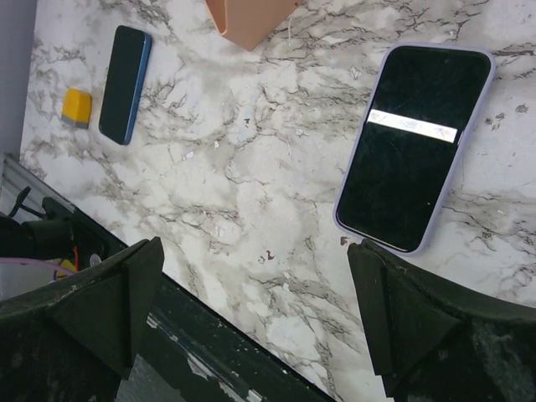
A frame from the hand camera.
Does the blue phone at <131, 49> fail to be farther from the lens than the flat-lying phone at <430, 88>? no
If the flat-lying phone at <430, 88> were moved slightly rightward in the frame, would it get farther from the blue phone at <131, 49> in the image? yes
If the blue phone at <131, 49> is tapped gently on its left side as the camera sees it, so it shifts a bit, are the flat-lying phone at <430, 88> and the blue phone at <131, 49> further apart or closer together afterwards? closer together
